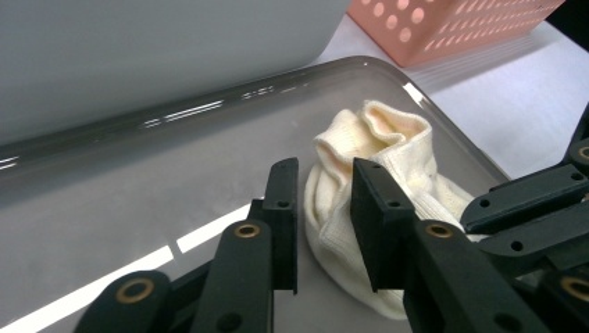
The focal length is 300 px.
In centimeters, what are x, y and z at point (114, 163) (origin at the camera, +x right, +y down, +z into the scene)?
(-7.6, -0.2, 12.6)

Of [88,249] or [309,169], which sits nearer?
[88,249]

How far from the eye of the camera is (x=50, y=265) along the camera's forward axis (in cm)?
10.0

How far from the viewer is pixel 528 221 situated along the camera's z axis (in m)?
0.097

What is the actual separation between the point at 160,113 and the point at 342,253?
0.343 feet

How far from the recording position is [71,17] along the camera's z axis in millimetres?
87

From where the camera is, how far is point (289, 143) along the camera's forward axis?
160 millimetres

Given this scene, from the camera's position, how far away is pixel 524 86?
28.5 centimetres

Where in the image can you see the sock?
[378, 149]

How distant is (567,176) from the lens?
101mm

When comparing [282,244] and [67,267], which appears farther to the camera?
[67,267]

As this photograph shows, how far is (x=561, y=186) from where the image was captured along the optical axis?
0.326 feet

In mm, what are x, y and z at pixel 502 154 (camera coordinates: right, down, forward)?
(149, -9, 215)

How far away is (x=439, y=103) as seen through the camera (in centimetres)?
22.6

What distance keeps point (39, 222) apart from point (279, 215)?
0.318 ft

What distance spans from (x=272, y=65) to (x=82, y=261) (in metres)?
0.128

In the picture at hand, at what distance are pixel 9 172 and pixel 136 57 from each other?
0.064 meters

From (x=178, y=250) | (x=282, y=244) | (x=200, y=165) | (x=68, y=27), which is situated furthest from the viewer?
(x=200, y=165)
